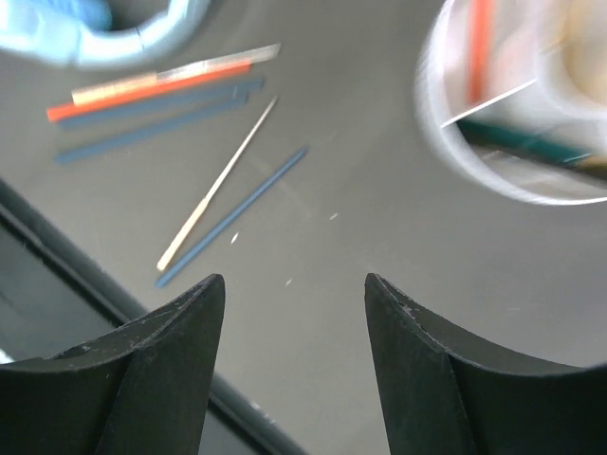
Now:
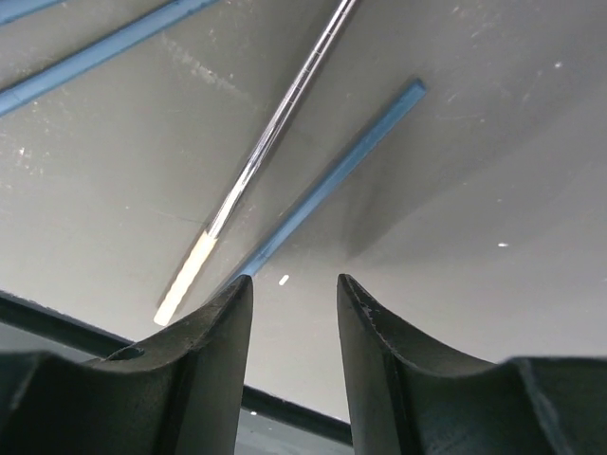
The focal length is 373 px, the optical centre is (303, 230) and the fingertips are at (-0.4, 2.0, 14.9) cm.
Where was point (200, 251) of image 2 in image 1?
[197, 212]
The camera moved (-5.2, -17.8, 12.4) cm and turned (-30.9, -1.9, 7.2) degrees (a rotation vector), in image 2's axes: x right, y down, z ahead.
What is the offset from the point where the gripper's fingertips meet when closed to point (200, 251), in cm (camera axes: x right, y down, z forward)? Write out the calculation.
Same point in image 1: (197, 212)
Lens distortion: small
Without the rotation = (197, 212) rotated by (30.9, 1.9, -7.2) degrees = (176, 1)
Shift in y = 1 - 251 = -250 px
Pixels from centre = 1 - 230 = -229 px
Depth = (focal length * move down - pixels from centre * move ahead) / shift = (373 * (-17.8) - (-229) * 12.4) / (-250) = (-6639.4 - (-2839.6)) / (-250) = -3799.8 / (-250) = 15.2 cm
Right of the camera = (x - centre x) * depth / focal length = (200 - 303) * 15.2 / 373 = -4.2 cm
Down from the camera = (y - centre y) * depth / focal length = (251 - 230) * 15.2 / 373 = 0.9 cm
Offset = (right, down, depth) - fingertips = (-4.2, 0.9, 15.2) - (-0.4, 2.0, 14.9) = (-3.8, -1.1, 0.3) cm
Between the fingers? maybe
